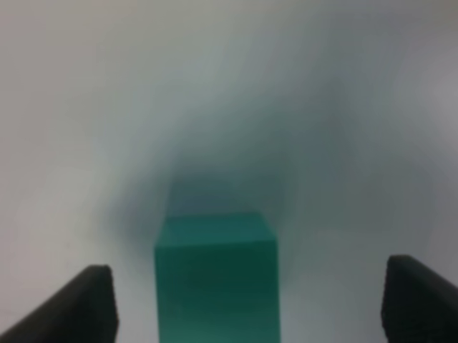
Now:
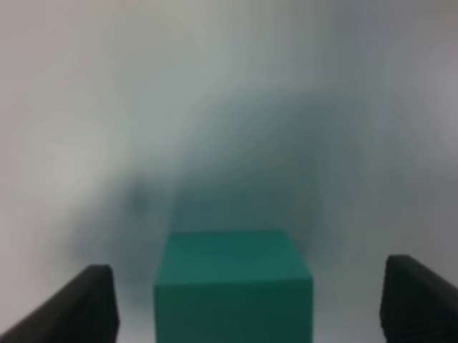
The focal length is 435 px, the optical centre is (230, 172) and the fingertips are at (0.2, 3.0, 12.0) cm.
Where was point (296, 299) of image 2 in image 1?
[265, 258]
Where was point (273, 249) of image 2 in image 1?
[251, 225]
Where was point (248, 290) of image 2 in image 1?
[228, 251]
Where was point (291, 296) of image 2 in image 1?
[261, 255]
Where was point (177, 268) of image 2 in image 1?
[173, 238]
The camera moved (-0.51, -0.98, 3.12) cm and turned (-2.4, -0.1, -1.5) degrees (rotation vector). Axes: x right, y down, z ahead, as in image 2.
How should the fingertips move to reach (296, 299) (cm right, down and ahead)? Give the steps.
Match in image 1: (265, 258)
Lens distortion: small
With the camera's turn undone = (265, 258) rotated by (2.4, 0.1, 1.5) degrees = (263, 240)
Shift in y = 240 - 299 = -59 px
Pixels from centre = 240 - 172 = 68 px
Depth = (focal length · move down - pixels from centre · move ahead) / shift = (435 · (-0.98) - 68 · 3.12) / (-59) = (-426.3 - 212.16) / (-59) = -638.46 / (-59) = 10.8 cm
Right of the camera = (x - centre x) · depth / focal length = (296 - 230) · 10.8 / 435 = 1.6 cm
Down from the camera = (y - centre y) · depth / focal length = (299 - 172) · 10.8 / 435 = 3.2 cm
From the fingertips = (right, down, depth) - fingertips = (1.6, 3.2, 10.8) - (0.2, 3.0, 12.0) = (1.4, 0.2, -1.2) cm
Between the fingers? yes
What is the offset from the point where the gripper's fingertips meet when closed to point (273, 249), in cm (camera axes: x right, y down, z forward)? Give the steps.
Match in image 1: (251, 225)
Lens distortion: small
With the camera's turn undone = (251, 225) rotated by (2.4, 0.1, 1.5) degrees = (251, 207)
Shift in y = 207 - 249 = -42 px
Pixels from centre = 207 - 172 = 35 px
Depth = (focal length · move down - pixels from centre · move ahead) / shift = (435 · (-0.98) - 35 · 3.12) / (-42) = (-426.3 - 109.2) / (-42) = -535.5 / (-42) = 12.8 cm
Right of the camera = (x - centre x) · depth / focal length = (273 - 230) · 12.8 / 435 = 1.3 cm
Down from the camera = (y - centre y) · depth / focal length = (249 - 172) · 12.8 / 435 = 2.3 cm
From the fingertips = (right, down, depth) - fingertips = (1.3, 2.3, 12.8) - (0.2, 3.0, 12.0) = (1.1, -0.7, 0.8) cm
Between the fingers? maybe
